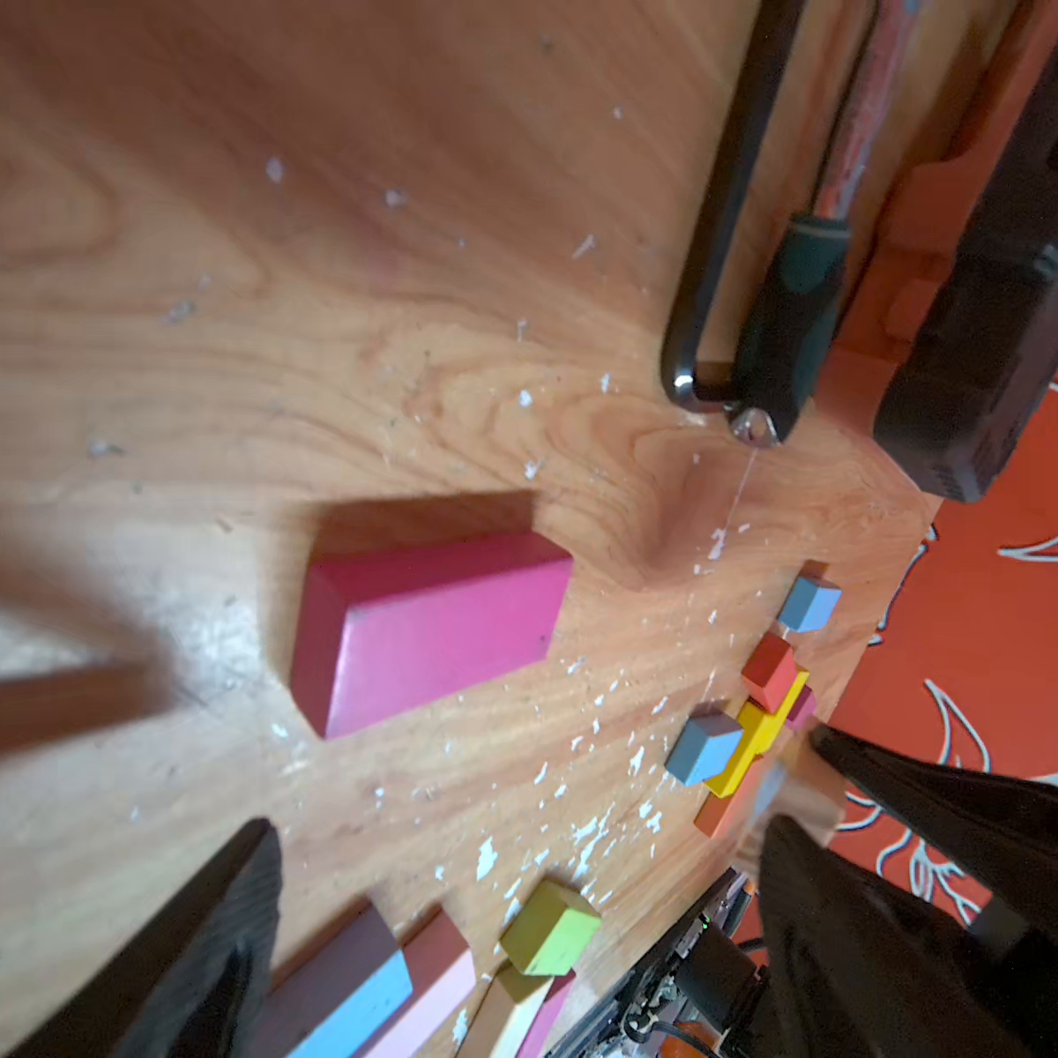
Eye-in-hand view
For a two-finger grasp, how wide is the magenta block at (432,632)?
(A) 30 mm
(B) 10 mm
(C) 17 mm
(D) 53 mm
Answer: A
